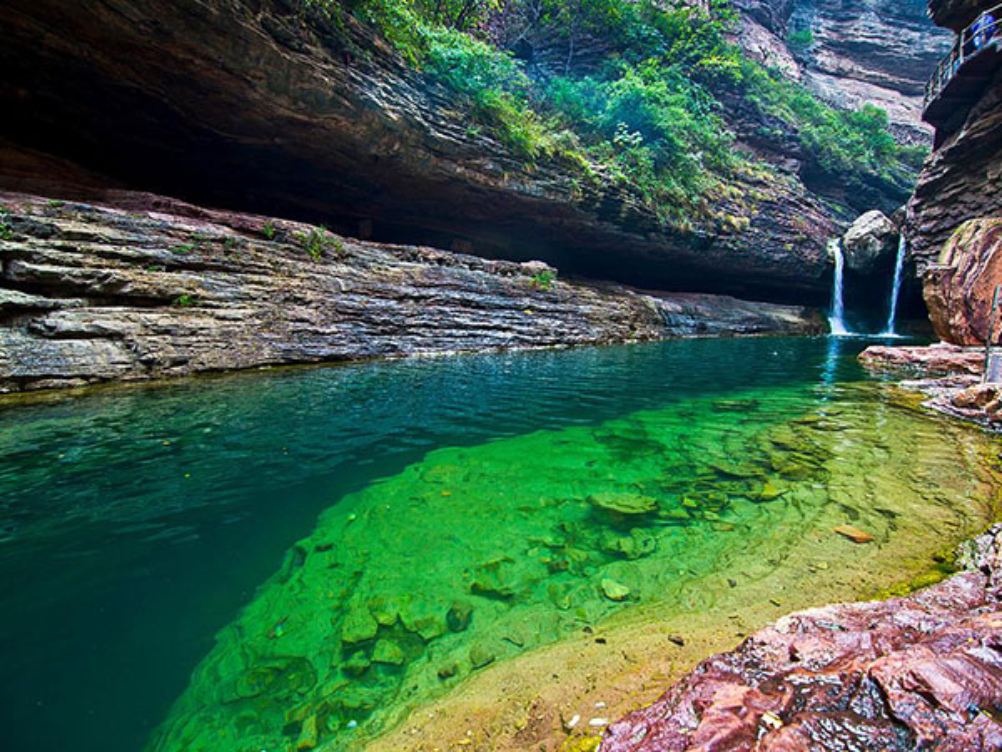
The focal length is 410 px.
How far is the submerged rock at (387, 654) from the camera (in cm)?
179.8
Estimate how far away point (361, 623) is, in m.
1.938
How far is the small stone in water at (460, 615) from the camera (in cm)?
201.6
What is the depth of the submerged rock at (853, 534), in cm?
258.7
